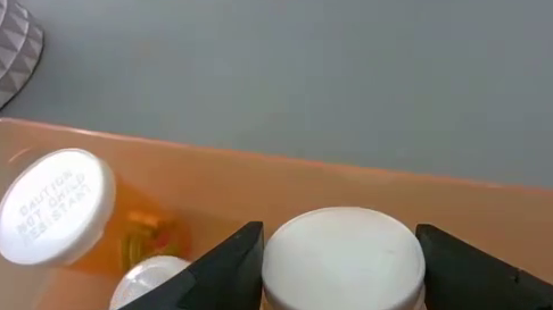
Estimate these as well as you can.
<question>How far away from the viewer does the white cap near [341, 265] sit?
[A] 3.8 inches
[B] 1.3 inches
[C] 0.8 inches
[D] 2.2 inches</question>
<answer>A</answer>
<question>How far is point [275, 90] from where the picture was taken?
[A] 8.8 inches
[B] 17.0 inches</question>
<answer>A</answer>
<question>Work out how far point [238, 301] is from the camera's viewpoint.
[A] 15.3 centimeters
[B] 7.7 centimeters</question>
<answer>B</answer>
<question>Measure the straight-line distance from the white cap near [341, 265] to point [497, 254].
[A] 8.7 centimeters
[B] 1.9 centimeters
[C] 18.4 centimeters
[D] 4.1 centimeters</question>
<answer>A</answer>
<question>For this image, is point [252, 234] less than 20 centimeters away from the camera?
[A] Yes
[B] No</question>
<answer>A</answer>
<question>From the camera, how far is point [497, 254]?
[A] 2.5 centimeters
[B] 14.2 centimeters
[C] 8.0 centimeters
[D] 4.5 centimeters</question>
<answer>B</answer>
